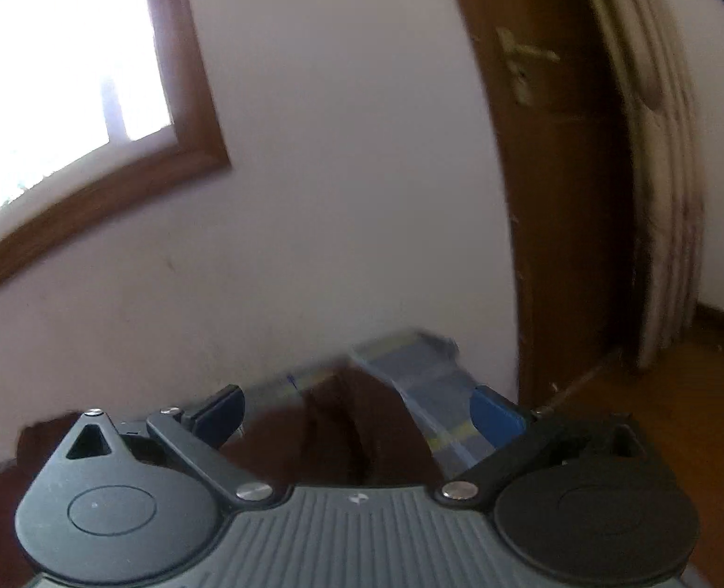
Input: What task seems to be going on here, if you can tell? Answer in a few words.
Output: Unclear; the gripper holds nothing
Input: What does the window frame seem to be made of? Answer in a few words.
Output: Brown wood
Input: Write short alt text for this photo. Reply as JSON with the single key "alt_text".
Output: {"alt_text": "A gripper with open jaws in a room with a pale wall, a bright window, a brown door and checked fabric"}
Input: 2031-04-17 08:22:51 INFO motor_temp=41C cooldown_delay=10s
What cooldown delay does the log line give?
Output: The log line gives a cooldown delay of 10 seconds.
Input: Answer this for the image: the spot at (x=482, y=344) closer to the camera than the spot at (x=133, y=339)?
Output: No
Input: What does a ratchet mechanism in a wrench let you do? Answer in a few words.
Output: Turn a fastener without repositioning the wrench
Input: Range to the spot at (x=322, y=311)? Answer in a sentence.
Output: The image puts the spot at (x=322, y=311) at a depth of 53.6 centimetres.
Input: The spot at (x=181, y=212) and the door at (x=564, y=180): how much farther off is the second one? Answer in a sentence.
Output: Subtracting the depth of the spot at (x=181, y=212) from that of the door at (x=564, y=180) gives 21.2 centimetres.
